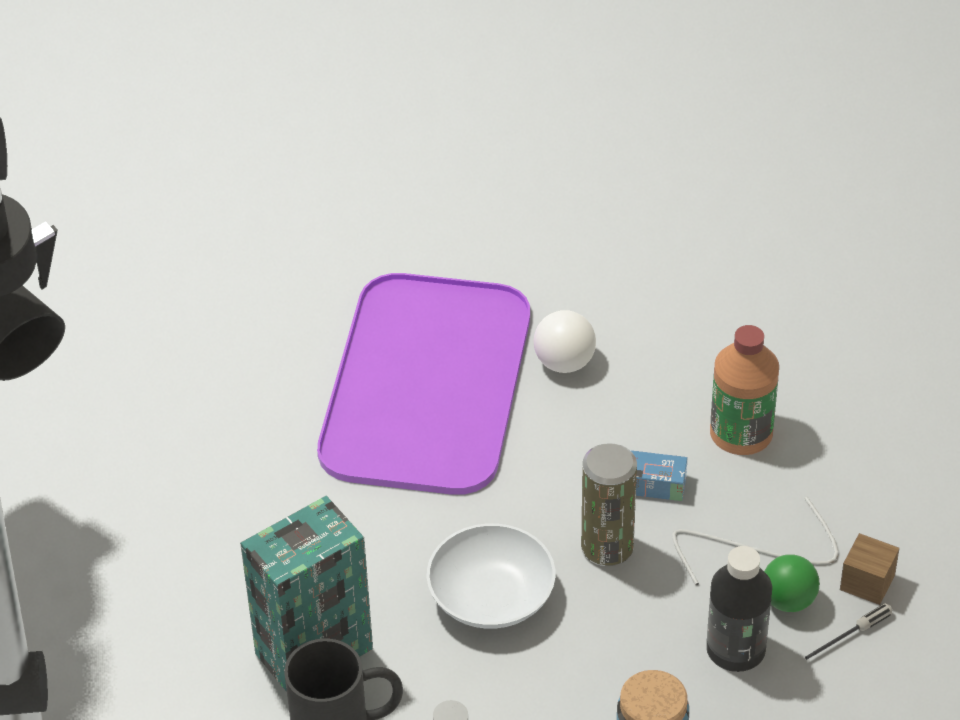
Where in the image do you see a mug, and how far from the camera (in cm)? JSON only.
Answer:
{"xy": [333, 683], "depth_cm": 243.7}

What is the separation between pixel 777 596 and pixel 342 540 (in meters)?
0.438

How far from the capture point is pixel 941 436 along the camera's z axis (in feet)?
8.837

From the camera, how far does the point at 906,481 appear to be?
2.652 m

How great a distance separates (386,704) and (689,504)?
0.408 meters

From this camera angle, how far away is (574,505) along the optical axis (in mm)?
2638

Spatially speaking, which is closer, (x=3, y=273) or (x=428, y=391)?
(x=3, y=273)

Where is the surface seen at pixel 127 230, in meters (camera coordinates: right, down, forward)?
(-0.401, -0.147, 2.929)

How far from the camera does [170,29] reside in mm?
3173

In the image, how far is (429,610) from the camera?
254.9 centimetres

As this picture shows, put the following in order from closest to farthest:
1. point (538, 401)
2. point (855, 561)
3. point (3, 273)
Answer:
point (3, 273)
point (855, 561)
point (538, 401)

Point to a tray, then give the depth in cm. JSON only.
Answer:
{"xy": [425, 384], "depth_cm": 275.3}

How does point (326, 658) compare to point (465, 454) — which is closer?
point (326, 658)

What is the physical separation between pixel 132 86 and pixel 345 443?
643mm

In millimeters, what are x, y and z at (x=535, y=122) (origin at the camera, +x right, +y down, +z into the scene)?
(66, -281, 3043)

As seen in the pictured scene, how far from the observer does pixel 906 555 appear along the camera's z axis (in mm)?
2586

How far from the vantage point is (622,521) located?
2532mm

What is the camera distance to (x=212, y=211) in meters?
2.948

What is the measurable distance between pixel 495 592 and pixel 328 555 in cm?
24.4
